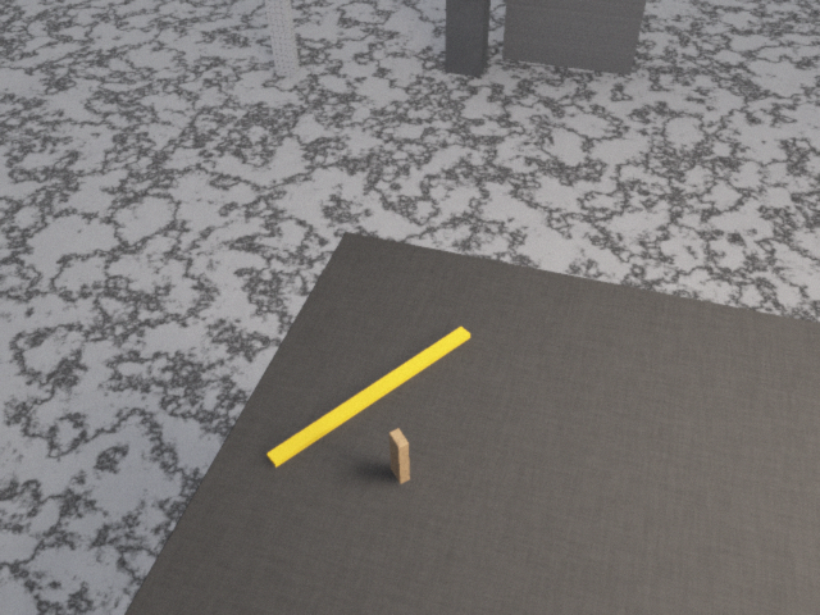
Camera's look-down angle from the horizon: 46°
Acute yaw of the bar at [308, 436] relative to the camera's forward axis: 51°
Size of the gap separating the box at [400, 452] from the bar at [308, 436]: 6.6 cm
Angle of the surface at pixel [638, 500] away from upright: 90°
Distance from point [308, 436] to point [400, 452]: 10.2 cm
